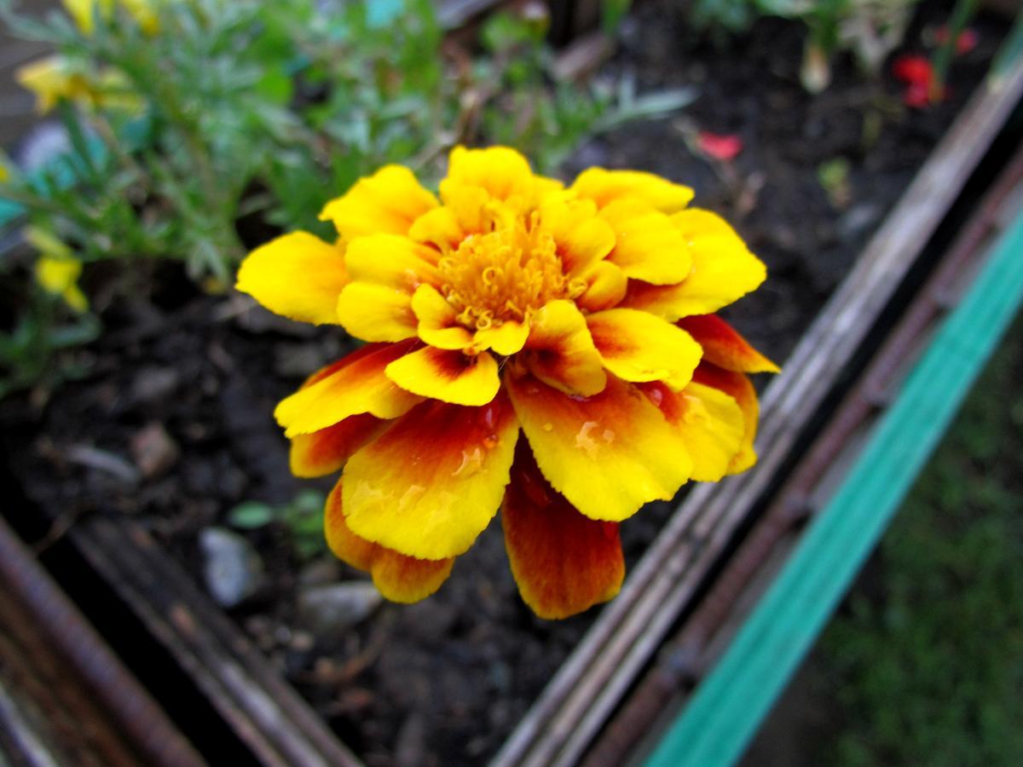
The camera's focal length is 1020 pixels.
Is the yellow petal seen at 602,446 more in the foreground than the small stone in soil seen at 337,607? Write 1 for yes and 0 for no.
1
How far from the camera would you say the marigold flower seen at 511,368 is? In mm, please.
The estimated depth of the marigold flower seen at 511,368 from the camera is 103mm.
What is the direct line distance between the point at 460,311 and the small stone in soil seen at 337,607? In mm, please.
The 3D distance between the point at 460,311 and the small stone in soil seen at 337,607 comes to 85mm.
Quick one: the point at 473,296 nearer the lens than the point at 352,614? Write 1 for yes and 0 for no.
1
